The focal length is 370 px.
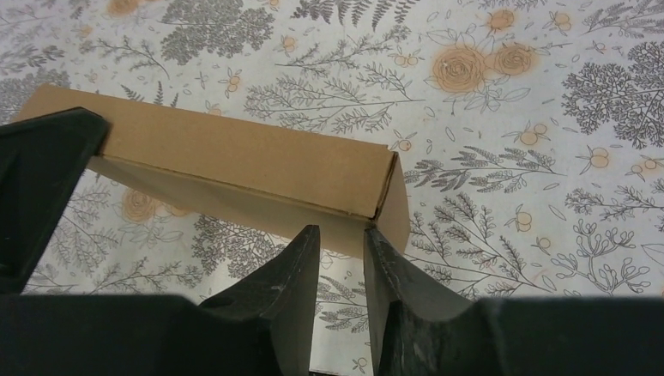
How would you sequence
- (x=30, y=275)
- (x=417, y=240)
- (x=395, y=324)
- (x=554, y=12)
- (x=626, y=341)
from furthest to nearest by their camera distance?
1. (x=554, y=12)
2. (x=417, y=240)
3. (x=30, y=275)
4. (x=395, y=324)
5. (x=626, y=341)

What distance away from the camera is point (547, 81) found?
0.897ft

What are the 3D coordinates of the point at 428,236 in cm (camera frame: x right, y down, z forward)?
(6.8, 3.4, 26.0)

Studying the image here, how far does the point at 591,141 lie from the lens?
253mm

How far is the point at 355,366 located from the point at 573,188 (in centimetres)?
19.1

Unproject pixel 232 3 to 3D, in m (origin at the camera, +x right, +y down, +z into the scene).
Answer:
(-0.100, -0.184, 0.373)

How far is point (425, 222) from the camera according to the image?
264 millimetres

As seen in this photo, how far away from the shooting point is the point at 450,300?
76 millimetres

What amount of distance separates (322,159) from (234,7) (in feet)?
0.953

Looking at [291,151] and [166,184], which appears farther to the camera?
[166,184]

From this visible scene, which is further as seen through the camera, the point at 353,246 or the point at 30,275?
the point at 353,246

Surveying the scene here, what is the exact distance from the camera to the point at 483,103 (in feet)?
0.918

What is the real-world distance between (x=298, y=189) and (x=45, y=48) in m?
0.434

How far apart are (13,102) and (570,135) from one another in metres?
0.534

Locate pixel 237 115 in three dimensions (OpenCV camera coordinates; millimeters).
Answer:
(-83, -64, 330)

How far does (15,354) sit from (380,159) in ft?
0.414

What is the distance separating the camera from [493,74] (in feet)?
0.935

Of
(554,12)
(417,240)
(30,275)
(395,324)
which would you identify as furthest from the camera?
(554,12)

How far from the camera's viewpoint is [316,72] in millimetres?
324

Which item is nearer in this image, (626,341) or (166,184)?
(626,341)

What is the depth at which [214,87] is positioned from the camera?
346 millimetres

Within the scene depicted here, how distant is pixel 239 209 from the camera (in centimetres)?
21.2

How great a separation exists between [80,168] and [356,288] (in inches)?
7.05
